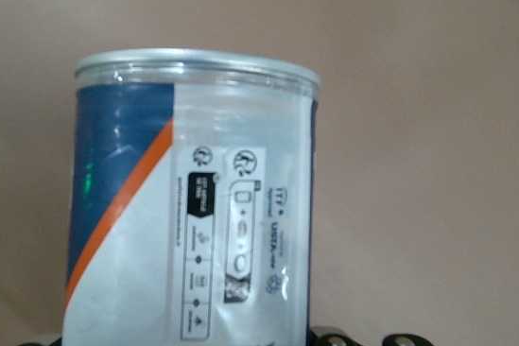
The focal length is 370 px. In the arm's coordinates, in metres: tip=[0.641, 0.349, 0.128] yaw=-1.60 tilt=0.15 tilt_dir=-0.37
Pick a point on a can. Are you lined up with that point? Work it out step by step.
Can: at (188, 287)
Where the gripper would land: (198, 246)
Gap right in the picture ≈ -0.001 m
Gap up in the picture ≈ 0.028 m (measured parallel to the ground, though from here the point appears below the landing spot)
Picture right, in the arm's axes = (cos(yaw), sin(yaw)) = (cos(-1.60), sin(-1.60)) = (-0.029, -1.000)
Picture up, in the arm's axes = (-sin(yaw), cos(yaw)) = (1.000, -0.029)
Move = gap right × picture right + gap up × picture up = -0.001 × (-0.029, -1.000) + 0.028 × (1.000, -0.029) = (0.028, 0.000) m
New position = tip + move = (0.641, 0.349) + (0.028, 0.000) = (0.669, 0.349) m
Length of the move = √(0.028² + 0.000²) = 0.028 m
Lined up (within 0.02 m)? 0.028 ≥ 0.02, so no
